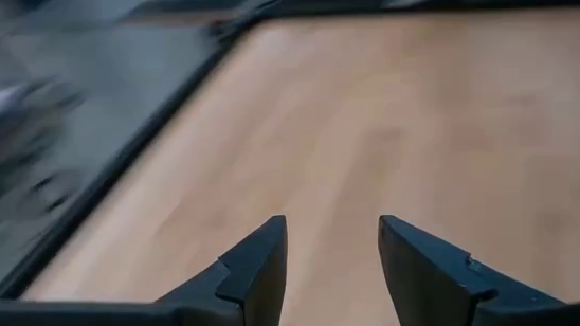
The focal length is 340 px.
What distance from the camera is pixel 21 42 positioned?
2.733m

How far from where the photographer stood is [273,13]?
2.314 feet

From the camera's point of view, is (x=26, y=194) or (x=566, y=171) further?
(x=26, y=194)

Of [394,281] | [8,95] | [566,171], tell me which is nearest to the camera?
[394,281]

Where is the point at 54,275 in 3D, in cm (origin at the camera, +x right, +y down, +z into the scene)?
(-27.0, 13.0, 39.4)

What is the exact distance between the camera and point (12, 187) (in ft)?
6.870

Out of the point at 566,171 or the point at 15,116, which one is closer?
the point at 566,171

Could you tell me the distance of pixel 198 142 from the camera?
0.494 meters

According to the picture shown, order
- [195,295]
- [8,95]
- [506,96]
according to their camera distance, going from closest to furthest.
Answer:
[195,295], [506,96], [8,95]

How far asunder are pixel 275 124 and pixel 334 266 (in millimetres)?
229

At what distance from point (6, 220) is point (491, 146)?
2.343m

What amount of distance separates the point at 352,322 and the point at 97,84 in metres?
3.048

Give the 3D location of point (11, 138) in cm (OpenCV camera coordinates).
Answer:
(-196.2, -17.4, 246.5)

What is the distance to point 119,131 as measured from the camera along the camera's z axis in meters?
2.203

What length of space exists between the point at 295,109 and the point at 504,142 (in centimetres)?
25.9

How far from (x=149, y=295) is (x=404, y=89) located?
388 mm

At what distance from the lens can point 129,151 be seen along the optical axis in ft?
1.621

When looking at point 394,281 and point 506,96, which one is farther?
point 506,96

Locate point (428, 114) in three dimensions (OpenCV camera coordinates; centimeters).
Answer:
(16.6, -5.8, 40.8)

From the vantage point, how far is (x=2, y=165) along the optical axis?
213.9 cm

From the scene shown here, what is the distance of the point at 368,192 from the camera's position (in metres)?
0.355

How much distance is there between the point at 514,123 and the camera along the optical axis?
0.365 meters

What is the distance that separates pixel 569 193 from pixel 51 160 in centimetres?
256.7
